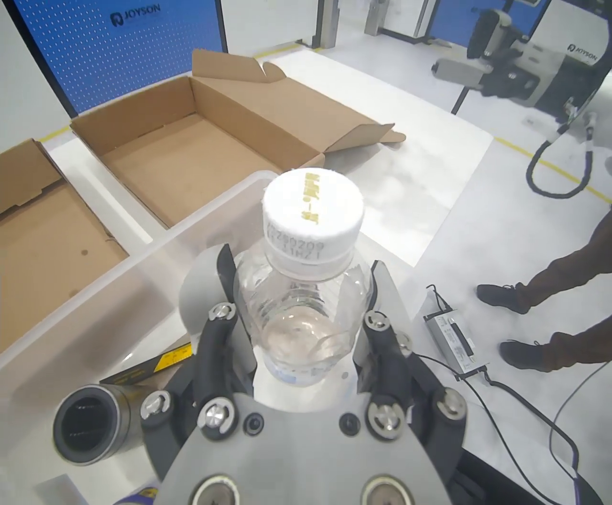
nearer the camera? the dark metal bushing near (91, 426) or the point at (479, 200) That's the dark metal bushing near (91, 426).
